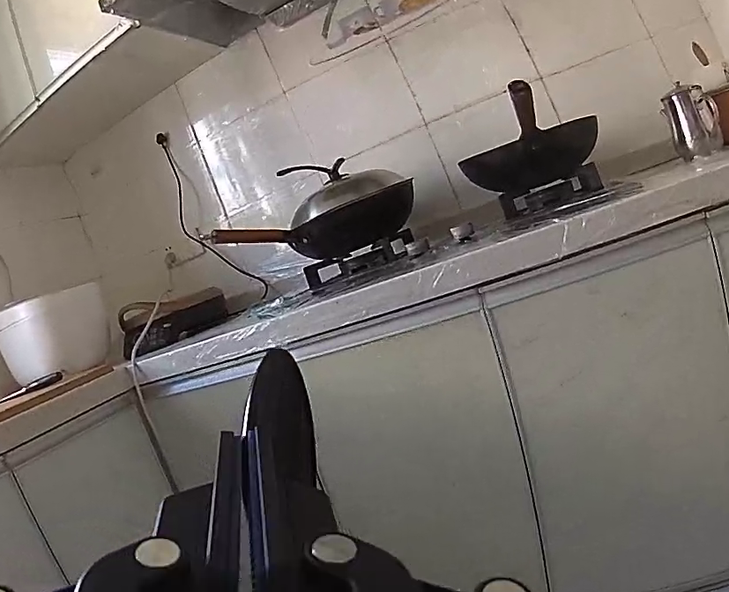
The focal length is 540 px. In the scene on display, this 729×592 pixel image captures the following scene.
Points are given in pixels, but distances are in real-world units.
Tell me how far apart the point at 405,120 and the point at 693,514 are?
44.18 inches

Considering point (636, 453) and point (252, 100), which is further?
point (252, 100)

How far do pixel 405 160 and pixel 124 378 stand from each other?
34.59 inches

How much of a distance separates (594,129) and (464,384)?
1.799ft

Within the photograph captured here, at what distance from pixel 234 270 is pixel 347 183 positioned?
61.0 centimetres

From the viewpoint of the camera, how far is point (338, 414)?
3.174 feet

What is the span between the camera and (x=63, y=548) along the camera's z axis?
82.0 centimetres

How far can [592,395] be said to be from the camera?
0.81 metres

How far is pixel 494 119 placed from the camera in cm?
129.9

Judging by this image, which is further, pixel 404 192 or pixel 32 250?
pixel 32 250

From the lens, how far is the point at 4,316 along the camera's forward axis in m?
1.16

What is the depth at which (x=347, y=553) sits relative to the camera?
7.7cm

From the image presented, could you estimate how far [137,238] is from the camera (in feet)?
5.62

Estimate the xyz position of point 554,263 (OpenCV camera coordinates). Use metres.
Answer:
(0.291, -0.049, 0.795)

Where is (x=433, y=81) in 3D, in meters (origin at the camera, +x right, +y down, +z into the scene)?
(0.196, -0.547, 1.325)

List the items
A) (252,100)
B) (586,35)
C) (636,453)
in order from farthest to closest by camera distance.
(252,100) → (586,35) → (636,453)

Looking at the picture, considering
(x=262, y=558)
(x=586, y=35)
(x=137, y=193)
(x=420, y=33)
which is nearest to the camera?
(x=262, y=558)

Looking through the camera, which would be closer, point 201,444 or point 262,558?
point 262,558

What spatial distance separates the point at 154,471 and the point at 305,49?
1.17 meters

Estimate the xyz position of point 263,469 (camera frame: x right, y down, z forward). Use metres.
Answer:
(-0.019, 0.034, 0.100)

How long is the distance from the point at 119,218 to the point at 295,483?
6.048ft

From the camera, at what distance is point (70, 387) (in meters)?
0.97

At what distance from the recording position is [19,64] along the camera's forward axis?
123.4cm
